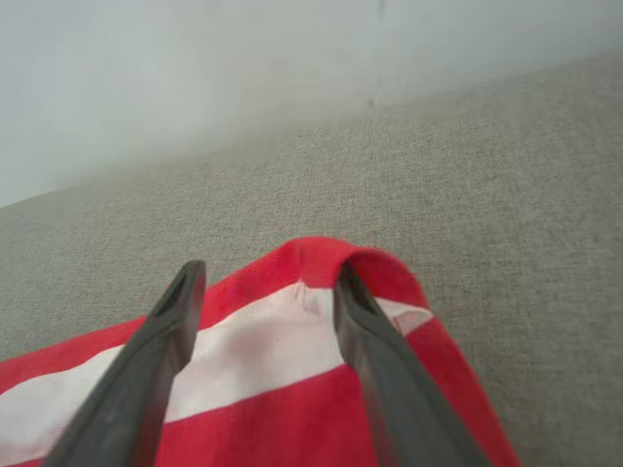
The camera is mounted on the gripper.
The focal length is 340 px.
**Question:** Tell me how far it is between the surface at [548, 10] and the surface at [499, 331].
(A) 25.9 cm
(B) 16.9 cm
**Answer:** (A) 25.9 cm

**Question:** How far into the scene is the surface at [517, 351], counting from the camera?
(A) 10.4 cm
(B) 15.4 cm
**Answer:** (A) 10.4 cm

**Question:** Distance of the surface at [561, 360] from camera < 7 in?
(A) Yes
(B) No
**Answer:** (A) Yes

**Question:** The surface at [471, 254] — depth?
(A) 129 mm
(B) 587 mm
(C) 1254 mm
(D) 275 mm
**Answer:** (A) 129 mm

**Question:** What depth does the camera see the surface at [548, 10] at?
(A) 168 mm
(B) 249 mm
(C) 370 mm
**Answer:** (B) 249 mm

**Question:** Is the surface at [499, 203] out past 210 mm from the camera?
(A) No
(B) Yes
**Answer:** (A) No

